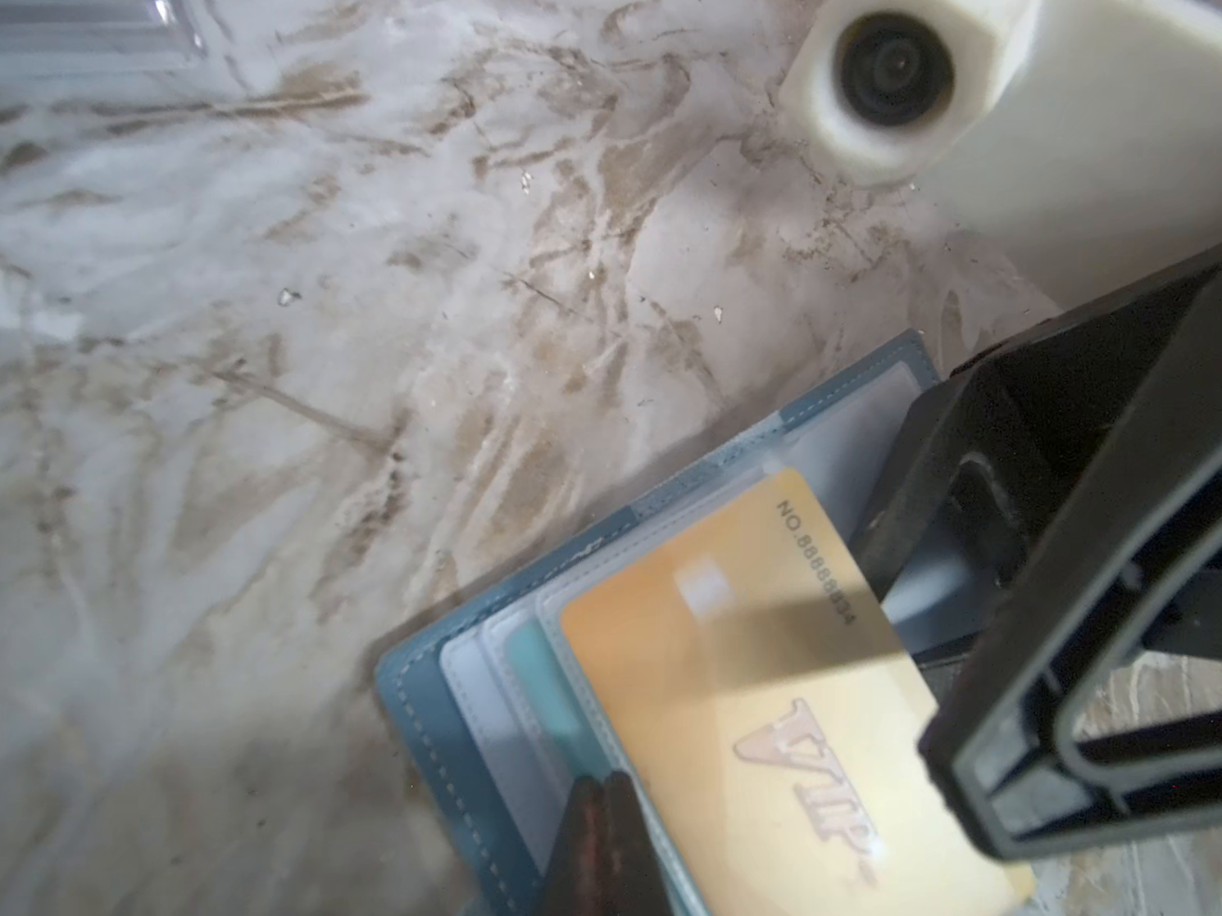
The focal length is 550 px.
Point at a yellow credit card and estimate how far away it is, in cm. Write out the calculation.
Pixel: (750, 670)
Edges: (666, 825), (924, 682)
Span in the image = sqrt((924 - 666)^2 + (825 - 682)^2) = 295 px
Physical span ≈ 5.1 cm
Depth = focal length * physical span / span in the image = 550 * 5.1 / 295 = 9.5 cm
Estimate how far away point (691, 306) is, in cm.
14.8
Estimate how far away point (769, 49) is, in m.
0.190
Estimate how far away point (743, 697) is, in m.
0.098
